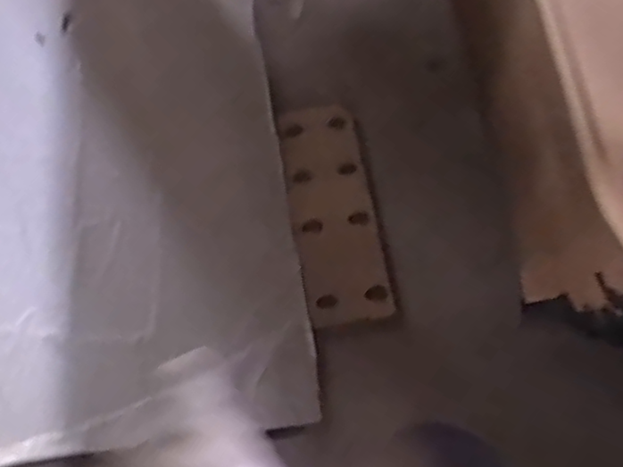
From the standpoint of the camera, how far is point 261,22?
1.20m

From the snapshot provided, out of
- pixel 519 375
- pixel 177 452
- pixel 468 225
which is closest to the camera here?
pixel 177 452

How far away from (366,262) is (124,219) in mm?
369

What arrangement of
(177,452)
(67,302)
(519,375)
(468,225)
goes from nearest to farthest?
1. (177,452)
2. (519,375)
3. (67,302)
4. (468,225)

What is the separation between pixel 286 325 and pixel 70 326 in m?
0.30

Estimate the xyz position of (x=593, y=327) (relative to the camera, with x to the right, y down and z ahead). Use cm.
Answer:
(31.4, 10.4, 73.1)

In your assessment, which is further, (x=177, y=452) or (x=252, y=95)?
(x=252, y=95)

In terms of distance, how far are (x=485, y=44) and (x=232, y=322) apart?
54.2 cm

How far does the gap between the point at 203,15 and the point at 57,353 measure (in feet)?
2.05

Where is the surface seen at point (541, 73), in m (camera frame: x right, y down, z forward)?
(0.230, -0.160, 0.652)

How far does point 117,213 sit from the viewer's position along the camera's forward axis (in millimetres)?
835

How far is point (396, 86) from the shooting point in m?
1.16

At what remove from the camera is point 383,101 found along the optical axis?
119.6 centimetres

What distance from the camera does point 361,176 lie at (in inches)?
41.02

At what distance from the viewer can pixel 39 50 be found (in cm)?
85.3

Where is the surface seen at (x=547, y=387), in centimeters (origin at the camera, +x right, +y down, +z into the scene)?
(24.5, 16.0, 68.1)

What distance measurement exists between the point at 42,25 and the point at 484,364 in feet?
2.33

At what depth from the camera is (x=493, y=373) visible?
69.8 cm

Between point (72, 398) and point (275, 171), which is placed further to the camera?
point (275, 171)

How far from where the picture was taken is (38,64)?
2.779ft

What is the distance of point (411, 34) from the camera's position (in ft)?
3.48

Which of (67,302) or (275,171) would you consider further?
(275,171)

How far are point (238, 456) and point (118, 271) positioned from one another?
0.43m
